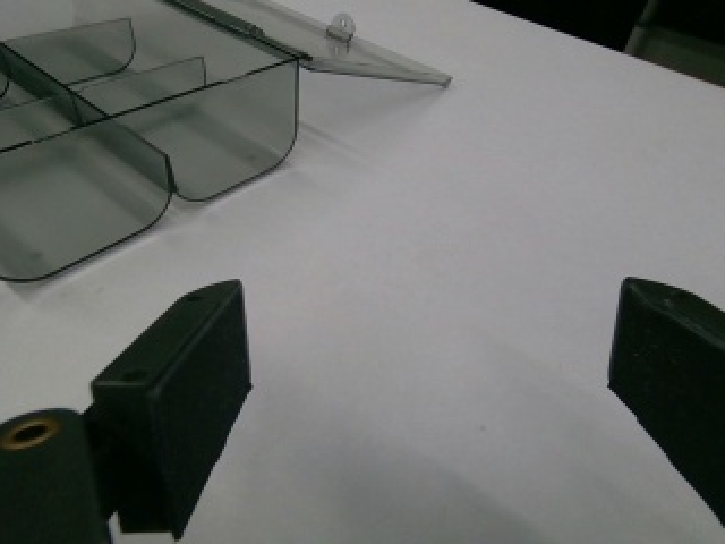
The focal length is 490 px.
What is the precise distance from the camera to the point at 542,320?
0.161 m

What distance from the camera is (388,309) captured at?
16.0cm

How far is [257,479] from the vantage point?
118 millimetres

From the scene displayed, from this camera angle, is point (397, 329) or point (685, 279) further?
point (685, 279)

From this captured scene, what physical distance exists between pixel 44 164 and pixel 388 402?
0.114 m

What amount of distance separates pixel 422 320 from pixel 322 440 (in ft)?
0.167

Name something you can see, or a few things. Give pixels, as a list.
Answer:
- box [78, 123]

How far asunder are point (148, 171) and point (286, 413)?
93mm

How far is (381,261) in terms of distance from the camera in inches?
6.92

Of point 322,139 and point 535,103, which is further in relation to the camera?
point 535,103

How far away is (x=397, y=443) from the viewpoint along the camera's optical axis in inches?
5.00

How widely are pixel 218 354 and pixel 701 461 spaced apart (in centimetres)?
7.6

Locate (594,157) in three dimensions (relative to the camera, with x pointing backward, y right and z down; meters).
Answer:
(-0.245, 0.119, -0.058)

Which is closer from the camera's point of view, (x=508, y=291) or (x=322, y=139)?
(x=508, y=291)

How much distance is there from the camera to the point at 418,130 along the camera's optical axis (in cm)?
24.8

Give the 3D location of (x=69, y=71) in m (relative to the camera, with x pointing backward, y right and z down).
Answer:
(-0.242, -0.141, -0.096)

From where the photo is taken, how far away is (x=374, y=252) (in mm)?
180

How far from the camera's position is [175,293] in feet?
0.519
